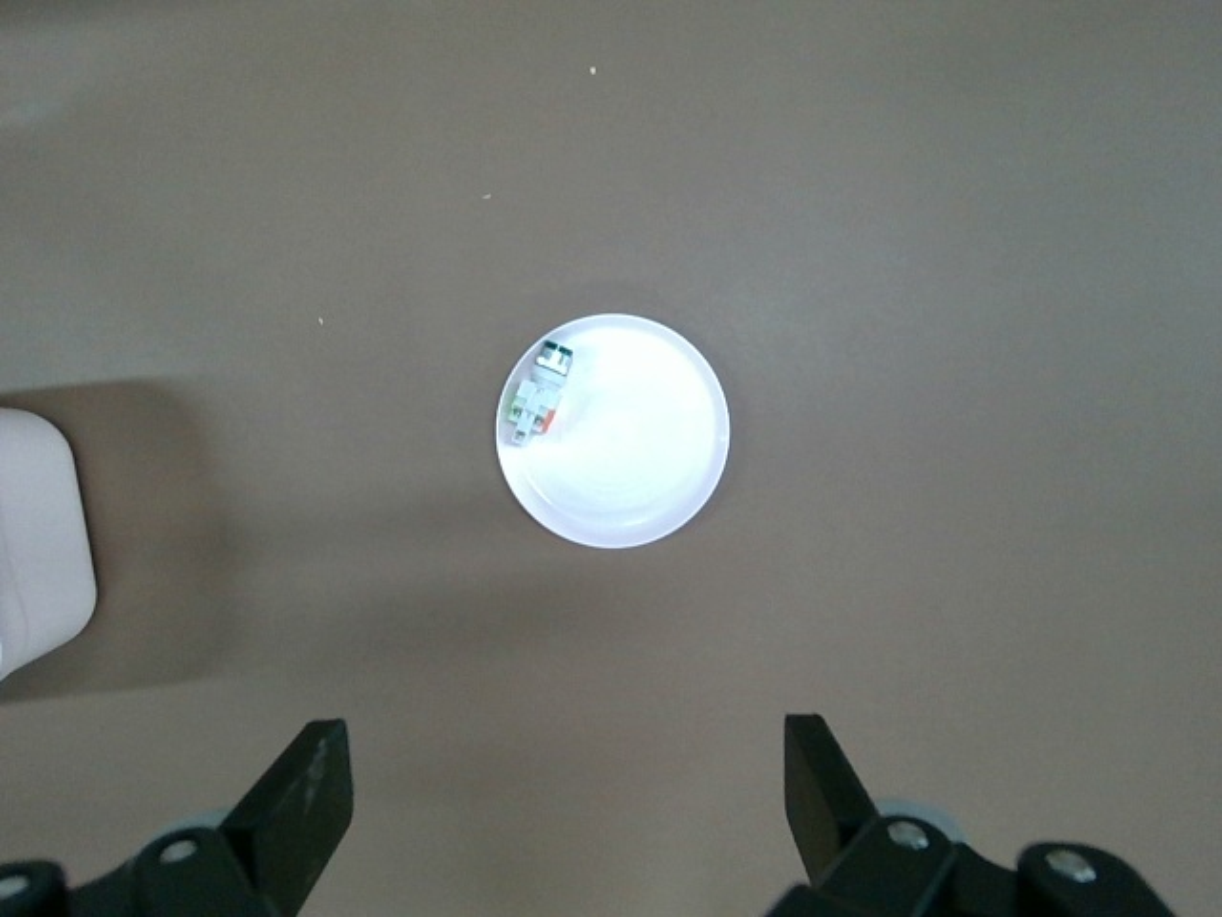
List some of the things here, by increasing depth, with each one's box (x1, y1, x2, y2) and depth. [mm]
- white plastic container: [0, 409, 97, 680]; 550 mm
- small toy car: [506, 340, 573, 445]; 564 mm
- white round plate: [496, 315, 729, 548]; 599 mm

